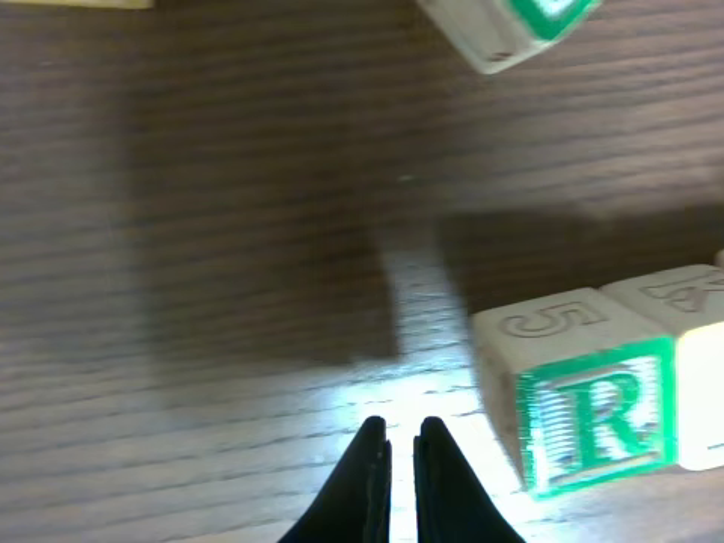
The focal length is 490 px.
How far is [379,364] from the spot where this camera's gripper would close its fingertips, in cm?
2.1

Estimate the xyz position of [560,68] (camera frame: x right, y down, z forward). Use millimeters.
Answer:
(41, -42, 99)

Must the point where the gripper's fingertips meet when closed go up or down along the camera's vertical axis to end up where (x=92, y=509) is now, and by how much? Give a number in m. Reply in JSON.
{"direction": "down", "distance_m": 0.021}

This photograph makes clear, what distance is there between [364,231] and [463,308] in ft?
0.094

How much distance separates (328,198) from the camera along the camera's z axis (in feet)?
0.337

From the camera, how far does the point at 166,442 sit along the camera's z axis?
0.114 m

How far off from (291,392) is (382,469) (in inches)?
1.47

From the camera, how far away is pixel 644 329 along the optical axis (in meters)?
0.084

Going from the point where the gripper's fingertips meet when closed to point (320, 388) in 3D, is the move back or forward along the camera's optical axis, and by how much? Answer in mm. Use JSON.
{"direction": "forward", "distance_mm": 18}

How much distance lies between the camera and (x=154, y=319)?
4.22 inches

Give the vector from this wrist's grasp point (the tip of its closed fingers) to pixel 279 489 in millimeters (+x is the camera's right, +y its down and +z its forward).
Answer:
(-26, 18, 24)

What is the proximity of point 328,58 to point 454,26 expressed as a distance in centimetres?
2.5

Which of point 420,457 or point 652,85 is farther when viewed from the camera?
point 652,85

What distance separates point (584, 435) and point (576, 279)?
0.038m

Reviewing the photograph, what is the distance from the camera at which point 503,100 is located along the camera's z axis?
0.100m

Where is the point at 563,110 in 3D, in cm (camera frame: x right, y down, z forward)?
(4.3, -3.4, 10.1)

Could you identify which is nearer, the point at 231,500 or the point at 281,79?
the point at 281,79

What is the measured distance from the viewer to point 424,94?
9.9cm

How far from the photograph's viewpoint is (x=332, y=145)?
100 millimetres

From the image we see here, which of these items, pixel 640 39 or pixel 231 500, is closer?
pixel 640 39

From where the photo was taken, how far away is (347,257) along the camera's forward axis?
0.348ft

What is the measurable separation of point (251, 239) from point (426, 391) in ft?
0.173

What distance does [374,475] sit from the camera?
0.076 m

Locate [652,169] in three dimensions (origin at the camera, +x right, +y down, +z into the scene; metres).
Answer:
(0.065, -0.023, 0.105)

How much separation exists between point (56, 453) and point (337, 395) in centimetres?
6.3
